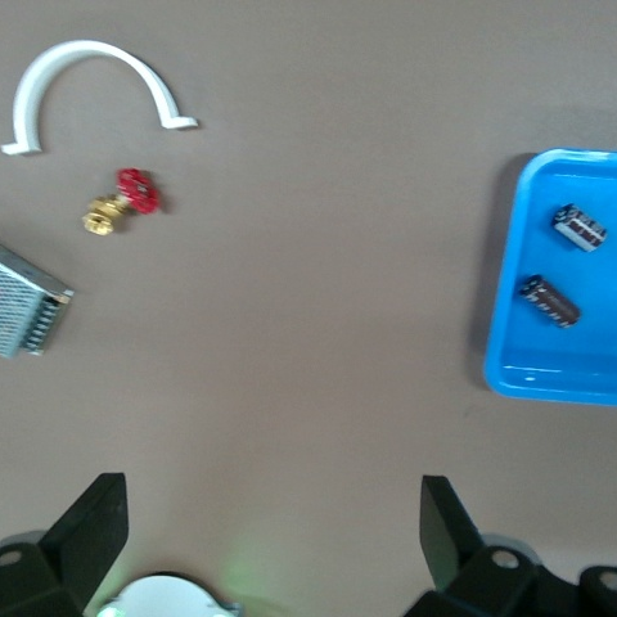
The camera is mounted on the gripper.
Imagine arms parked at each side of the frame. Which arm, right or left, would need to stretch more to reach the electrolytic capacitor at (x=536, y=289)?
a: right b: left
b

Imagine showing someone this image flipped left-to-right; which object would they see farther left, the red valve handle at (x=136, y=187) or the electrolytic capacitor at (x=536, y=289)?
a: the red valve handle b: the electrolytic capacitor
b

Splitting the image down the middle and listing items per half, on which half's list, left or right, does the red valve handle at (x=136, y=187) not appear?
a: left b: right
b

